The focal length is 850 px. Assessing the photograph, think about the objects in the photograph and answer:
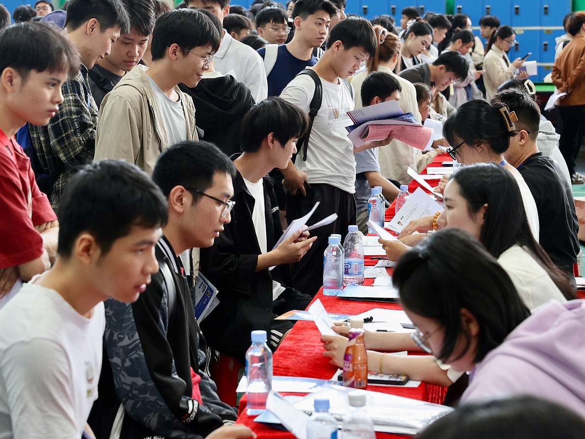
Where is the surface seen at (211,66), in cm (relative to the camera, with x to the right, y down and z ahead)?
(-37, -70, 388)

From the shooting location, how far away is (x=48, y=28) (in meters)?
2.01

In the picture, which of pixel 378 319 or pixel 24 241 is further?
pixel 378 319

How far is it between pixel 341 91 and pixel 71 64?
211cm

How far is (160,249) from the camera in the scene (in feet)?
6.70

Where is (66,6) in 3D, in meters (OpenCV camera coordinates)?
(-0.81, -0.76, 3.01)

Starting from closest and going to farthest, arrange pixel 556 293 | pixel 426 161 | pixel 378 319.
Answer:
pixel 556 293 → pixel 378 319 → pixel 426 161

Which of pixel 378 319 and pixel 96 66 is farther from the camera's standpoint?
pixel 96 66

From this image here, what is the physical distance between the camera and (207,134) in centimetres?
367

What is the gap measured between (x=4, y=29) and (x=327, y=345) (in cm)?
113

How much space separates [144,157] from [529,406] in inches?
83.7

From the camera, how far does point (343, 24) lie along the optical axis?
3.83 metres

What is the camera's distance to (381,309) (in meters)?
2.72

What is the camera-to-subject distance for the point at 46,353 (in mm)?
1414

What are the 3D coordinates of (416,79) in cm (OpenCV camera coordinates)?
(89, -100, 608)

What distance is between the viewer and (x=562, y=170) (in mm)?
3871

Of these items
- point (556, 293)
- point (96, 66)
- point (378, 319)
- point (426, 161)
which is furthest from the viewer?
point (426, 161)

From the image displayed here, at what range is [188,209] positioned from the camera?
7.22 ft

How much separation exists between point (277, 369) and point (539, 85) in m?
9.27

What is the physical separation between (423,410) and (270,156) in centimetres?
136

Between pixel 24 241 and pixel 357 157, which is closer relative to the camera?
pixel 24 241

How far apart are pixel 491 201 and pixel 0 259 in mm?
1227

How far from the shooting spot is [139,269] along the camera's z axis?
152cm
